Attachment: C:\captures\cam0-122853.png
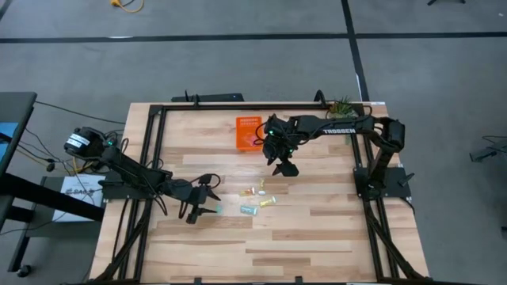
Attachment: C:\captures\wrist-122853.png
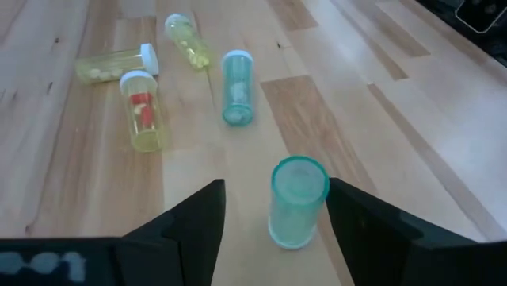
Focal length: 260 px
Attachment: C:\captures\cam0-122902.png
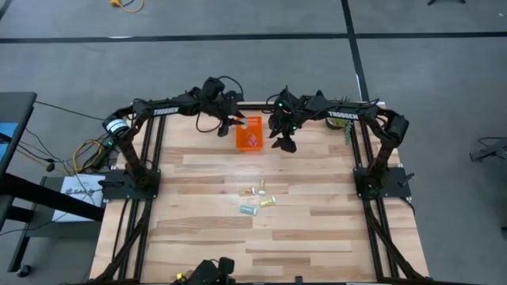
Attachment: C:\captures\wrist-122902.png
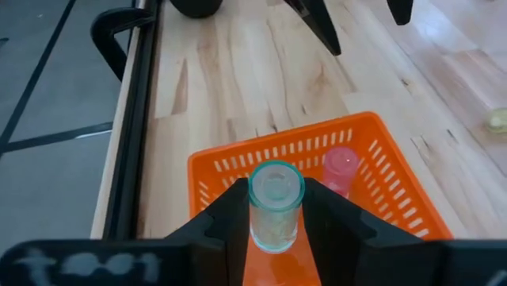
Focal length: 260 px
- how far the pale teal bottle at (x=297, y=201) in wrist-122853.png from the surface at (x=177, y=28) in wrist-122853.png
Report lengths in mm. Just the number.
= 221
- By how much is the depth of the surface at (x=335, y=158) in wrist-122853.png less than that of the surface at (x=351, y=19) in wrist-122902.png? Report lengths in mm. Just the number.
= 180
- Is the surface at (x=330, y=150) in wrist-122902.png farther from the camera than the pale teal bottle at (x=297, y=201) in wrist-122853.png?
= yep
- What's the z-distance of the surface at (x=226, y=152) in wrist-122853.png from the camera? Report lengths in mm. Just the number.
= 182
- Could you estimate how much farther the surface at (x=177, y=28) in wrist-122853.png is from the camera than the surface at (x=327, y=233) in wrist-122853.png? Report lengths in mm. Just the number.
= 99
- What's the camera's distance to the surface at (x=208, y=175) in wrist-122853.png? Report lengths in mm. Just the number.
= 171
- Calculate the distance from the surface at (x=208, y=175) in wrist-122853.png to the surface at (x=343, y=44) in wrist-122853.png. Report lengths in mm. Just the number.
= 198
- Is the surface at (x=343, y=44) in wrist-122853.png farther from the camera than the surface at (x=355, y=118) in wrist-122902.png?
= yep
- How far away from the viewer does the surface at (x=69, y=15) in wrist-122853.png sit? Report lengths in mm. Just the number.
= 298
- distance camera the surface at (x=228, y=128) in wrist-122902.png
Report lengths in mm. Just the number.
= 283
